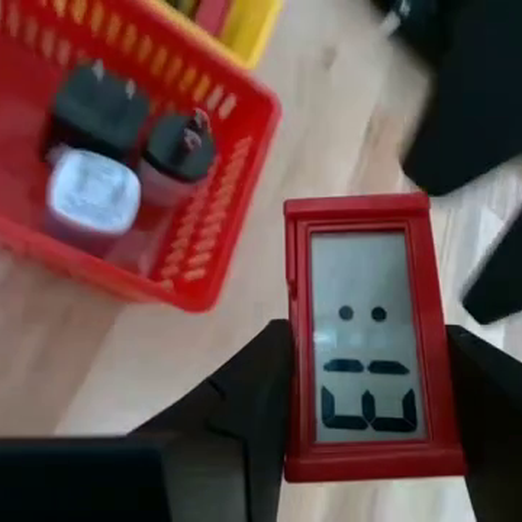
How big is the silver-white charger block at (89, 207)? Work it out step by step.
Real size ≈ 3.3 cm
Edges: (82, 238), (103, 155)
Apparent size = √((103 − 82)² + (238 − 155)²) = 86 px
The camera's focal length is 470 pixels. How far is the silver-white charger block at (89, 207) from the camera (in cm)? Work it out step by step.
Depth = focal length × real size ÷ apparent size = 470 × 3.3 ÷ 86 = 18.0 cm
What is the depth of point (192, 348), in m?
0.22
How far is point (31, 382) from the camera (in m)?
0.18
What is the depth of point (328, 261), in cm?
10.4
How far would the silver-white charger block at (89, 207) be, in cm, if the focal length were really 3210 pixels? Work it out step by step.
Depth = focal length × real size ÷ apparent size = 3210 × 3.3 ÷ 86 = 123.2 cm
